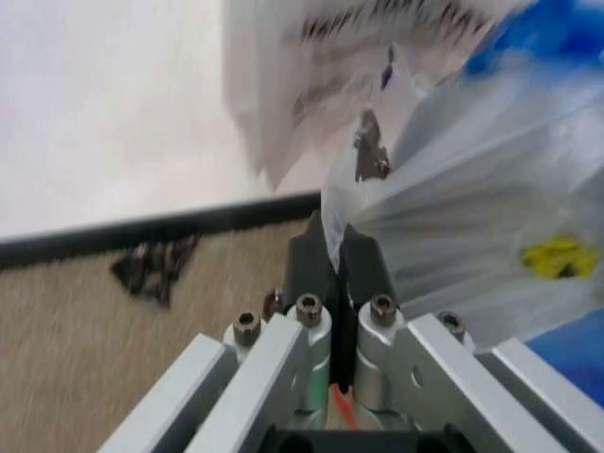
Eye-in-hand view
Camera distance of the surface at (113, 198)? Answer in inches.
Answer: 16.6 in
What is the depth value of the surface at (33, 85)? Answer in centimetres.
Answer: 30.0 cm
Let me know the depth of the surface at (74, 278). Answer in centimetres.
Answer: 46.0 cm
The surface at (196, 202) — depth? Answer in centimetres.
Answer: 46.8 cm
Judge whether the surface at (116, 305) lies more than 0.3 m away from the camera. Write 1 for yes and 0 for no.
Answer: 1
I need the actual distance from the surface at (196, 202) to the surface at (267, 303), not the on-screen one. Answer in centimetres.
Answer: 15.9 cm
